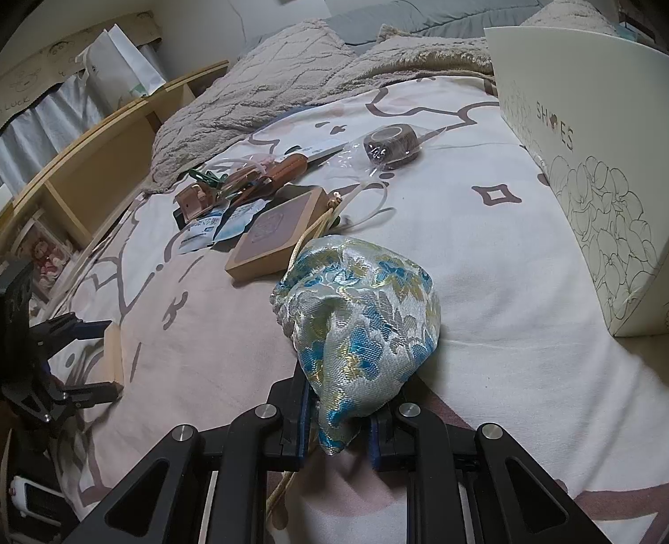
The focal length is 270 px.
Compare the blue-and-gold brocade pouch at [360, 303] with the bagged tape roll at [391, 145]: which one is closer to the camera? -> The blue-and-gold brocade pouch
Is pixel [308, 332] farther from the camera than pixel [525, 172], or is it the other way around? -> Pixel [525, 172]
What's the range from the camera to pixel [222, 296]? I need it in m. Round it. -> 0.19 m
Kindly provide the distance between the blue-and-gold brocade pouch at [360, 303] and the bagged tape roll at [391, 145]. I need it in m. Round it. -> 0.17 m
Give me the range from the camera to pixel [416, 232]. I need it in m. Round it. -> 0.16 m
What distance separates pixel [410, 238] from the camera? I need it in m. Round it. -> 0.16 m
